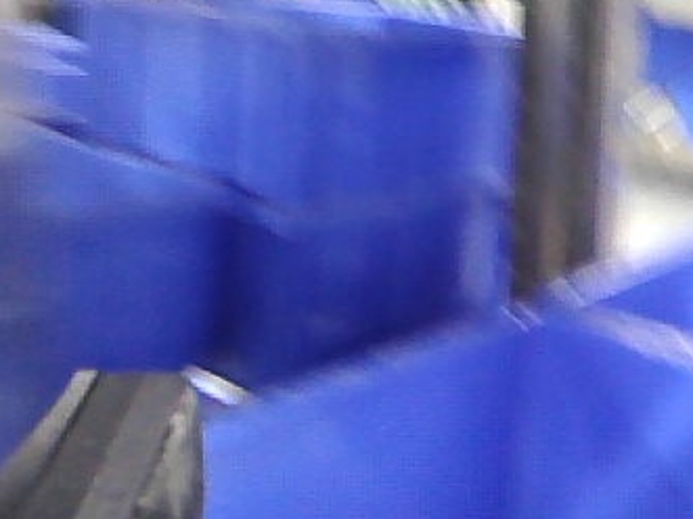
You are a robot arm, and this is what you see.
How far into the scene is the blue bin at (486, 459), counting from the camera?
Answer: about 0.675 m
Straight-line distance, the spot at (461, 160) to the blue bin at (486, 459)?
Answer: about 0.389 m
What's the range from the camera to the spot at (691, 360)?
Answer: about 0.606 m
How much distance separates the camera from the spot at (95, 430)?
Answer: about 0.110 m
